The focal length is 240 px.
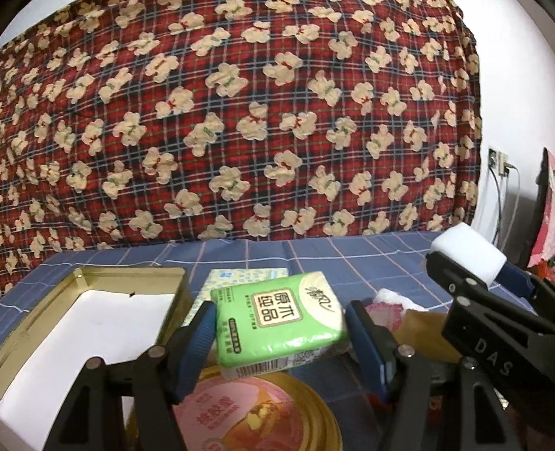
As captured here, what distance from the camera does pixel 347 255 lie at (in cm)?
42.5

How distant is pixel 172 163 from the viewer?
406mm

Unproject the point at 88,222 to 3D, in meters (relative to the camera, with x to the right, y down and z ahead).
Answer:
(-0.437, -0.018, 0.412)

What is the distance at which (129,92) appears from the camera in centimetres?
33.5

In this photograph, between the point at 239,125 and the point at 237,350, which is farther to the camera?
the point at 239,125

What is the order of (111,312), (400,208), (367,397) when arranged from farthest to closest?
(400,208) > (111,312) > (367,397)

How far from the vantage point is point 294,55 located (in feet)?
1.22

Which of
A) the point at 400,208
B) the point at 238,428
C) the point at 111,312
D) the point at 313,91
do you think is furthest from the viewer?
the point at 400,208

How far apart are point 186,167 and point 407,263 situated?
454 mm

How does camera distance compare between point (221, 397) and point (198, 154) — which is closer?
point (221, 397)

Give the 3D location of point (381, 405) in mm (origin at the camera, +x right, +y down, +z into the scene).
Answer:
(84, 143, 133)

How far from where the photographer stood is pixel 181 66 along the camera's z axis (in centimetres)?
34.4

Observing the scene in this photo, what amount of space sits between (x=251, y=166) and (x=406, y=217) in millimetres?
408

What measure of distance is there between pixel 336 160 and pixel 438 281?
1.305 feet

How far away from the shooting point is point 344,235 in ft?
1.76

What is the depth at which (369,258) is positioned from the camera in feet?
1.35

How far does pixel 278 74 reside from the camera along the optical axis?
0.38 metres

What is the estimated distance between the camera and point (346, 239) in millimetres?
507

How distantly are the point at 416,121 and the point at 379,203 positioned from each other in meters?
0.24

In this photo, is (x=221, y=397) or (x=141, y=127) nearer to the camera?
(x=221, y=397)

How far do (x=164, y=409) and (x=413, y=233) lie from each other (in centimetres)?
62.8

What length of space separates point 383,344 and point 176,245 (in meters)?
0.46

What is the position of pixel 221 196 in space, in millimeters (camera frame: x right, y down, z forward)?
(-110, -58, 450)
